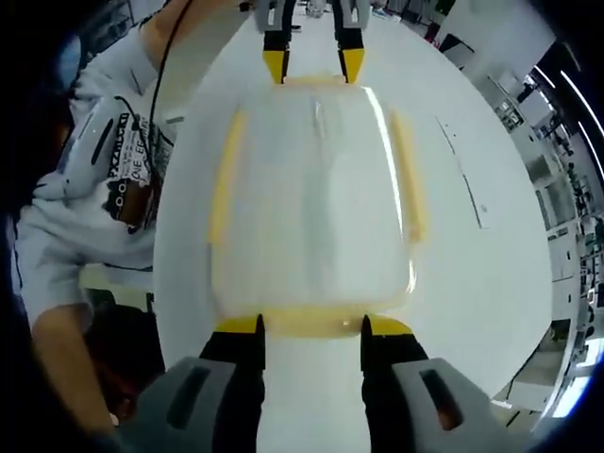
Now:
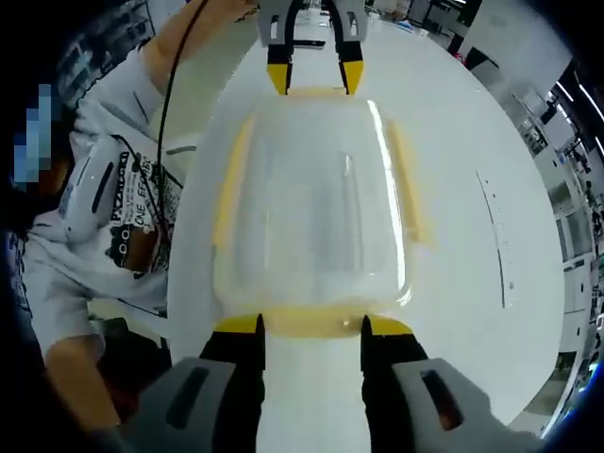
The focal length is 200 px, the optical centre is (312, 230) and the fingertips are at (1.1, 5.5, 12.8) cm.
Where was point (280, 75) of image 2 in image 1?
[277, 62]
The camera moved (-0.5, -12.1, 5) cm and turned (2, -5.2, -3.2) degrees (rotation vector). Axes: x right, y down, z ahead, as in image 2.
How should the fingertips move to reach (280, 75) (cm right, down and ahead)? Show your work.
Match in image 1: (277, 62)
Lens distortion: too large to triangulate
Depth by eye ≈ 15.2 cm
Right of the camera ≈ -3.2 cm
Down from the camera ≈ -15.5 cm
Offset = (right, down, depth) - fingertips = (-3.2, -15.5, 15.2) - (1.1, 5.5, 12.8) = (-4.3, -21.0, 2.4) cm
Would the fingertips close on that exact spot? no
